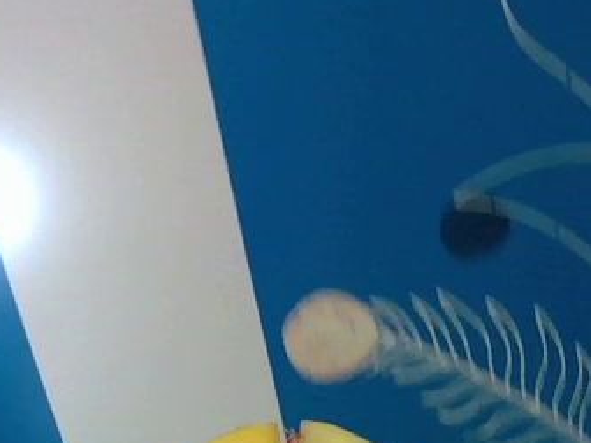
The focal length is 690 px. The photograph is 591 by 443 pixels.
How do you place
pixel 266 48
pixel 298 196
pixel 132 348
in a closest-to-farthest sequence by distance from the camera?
pixel 266 48 → pixel 298 196 → pixel 132 348

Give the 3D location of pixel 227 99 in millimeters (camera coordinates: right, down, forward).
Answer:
(-32, -58, 328)

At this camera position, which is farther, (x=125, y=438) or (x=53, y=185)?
(x=125, y=438)

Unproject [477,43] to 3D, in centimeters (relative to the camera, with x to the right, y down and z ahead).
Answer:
(8.5, -8.3, 32.4)

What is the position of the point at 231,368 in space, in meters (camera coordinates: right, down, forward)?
(-0.035, 0.079, 0.373)

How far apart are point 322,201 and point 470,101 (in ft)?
0.282

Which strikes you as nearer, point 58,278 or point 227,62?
point 227,62

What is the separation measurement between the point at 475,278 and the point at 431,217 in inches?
1.66

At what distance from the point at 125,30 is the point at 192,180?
0.252 ft

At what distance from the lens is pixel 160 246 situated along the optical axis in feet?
1.150

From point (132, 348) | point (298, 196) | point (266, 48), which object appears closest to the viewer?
point (266, 48)

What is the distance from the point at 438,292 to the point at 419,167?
0.068m

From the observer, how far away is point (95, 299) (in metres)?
0.358

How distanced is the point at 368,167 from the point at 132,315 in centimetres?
14.4

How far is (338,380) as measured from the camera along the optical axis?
377mm

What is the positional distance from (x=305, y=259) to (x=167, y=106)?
0.103m

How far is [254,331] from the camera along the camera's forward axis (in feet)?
1.203

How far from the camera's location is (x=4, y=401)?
1.231ft

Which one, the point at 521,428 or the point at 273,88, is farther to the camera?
the point at 521,428

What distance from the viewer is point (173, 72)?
0.324 m

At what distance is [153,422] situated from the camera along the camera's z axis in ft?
1.254

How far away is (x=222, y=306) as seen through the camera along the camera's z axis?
36.2 cm

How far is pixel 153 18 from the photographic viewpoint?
0.316 metres
